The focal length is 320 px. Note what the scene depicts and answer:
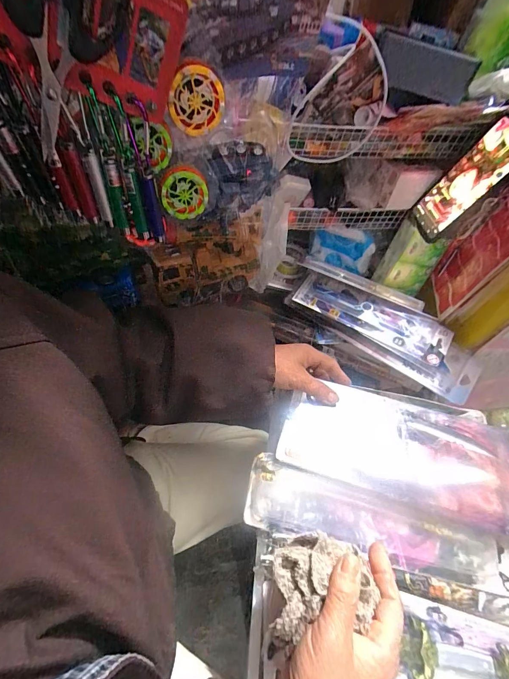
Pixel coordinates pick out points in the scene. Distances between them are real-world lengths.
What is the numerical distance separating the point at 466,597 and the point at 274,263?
0.486 metres

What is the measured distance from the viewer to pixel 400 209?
0.566 m

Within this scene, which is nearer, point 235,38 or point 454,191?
point 235,38

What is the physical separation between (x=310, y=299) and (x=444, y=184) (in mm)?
256

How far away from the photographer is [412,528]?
1.172 ft

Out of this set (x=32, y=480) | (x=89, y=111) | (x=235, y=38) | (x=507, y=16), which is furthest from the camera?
(x=507, y=16)

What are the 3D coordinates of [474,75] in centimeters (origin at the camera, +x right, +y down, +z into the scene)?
(27.7, -33.6, 44.1)

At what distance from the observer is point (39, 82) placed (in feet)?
0.639

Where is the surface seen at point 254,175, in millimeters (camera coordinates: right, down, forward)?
(-2, -167, 334)

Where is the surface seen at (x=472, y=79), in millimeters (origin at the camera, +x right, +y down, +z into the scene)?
(279, -336, 448)

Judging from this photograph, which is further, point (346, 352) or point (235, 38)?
point (346, 352)

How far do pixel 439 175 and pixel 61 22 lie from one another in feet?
1.749

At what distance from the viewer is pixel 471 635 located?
31.3cm

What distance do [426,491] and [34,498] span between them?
1.221 ft

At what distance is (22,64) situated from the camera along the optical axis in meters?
0.186

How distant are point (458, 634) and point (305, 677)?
18.9 centimetres

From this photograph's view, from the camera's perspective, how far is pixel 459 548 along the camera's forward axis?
0.351m

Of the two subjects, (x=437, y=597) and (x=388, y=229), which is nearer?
(x=437, y=597)

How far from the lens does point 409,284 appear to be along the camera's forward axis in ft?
2.003

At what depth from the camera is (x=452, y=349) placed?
556 mm

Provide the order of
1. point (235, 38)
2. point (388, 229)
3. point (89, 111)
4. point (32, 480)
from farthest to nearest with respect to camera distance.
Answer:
1. point (388, 229)
2. point (235, 38)
3. point (89, 111)
4. point (32, 480)

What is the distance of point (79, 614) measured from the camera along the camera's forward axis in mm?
174

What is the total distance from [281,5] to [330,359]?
0.325m
